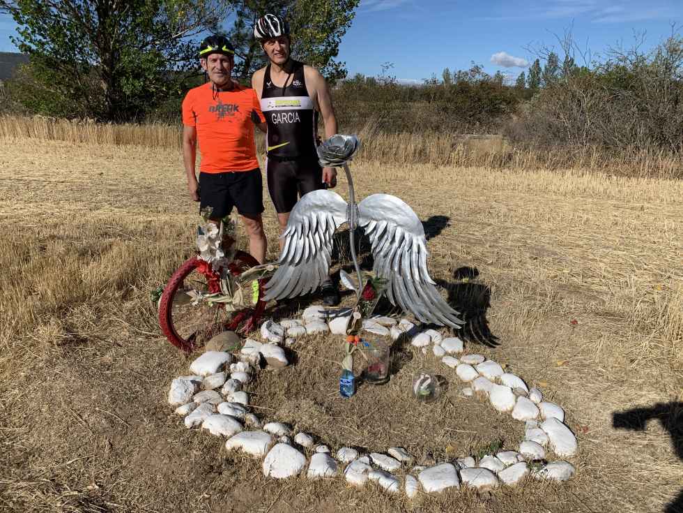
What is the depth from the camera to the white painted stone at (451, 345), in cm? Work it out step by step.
Edge pixels: (440, 345), (463, 345)
Real span across the view ~ 17.3 cm
Apparent span = 463 - 440 = 23 px
Focal length ~ 480 px
Depth = focal length * real span / apparent span = 480 * 17.3 / 23 = 361.0 cm
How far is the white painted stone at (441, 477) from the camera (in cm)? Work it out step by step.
Edge pixels: (419, 482), (458, 473)
Real span across the view ~ 19.1 cm
Apparent span = sqrt((458 - 419)**2 + (482 - 473)**2) = 40 px
Depth = focal length * real span / apparent span = 480 * 19.1 / 40 = 229.2 cm
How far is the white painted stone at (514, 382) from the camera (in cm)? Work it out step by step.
Edge pixels: (501, 375), (528, 392)
Real span across the view ~ 21.0 cm
Apparent span = sqrt((528 - 501)**2 + (392 - 375)**2) = 32 px
Depth = focal length * real span / apparent span = 480 * 21.0 / 32 = 315.0 cm
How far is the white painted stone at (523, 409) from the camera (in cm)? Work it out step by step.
Edge pixels: (511, 411), (539, 411)
Real span across the view ~ 17.0 cm
Apparent span = 539 - 511 = 28 px
Depth = focal length * real span / apparent span = 480 * 17.0 / 28 = 291.4 cm
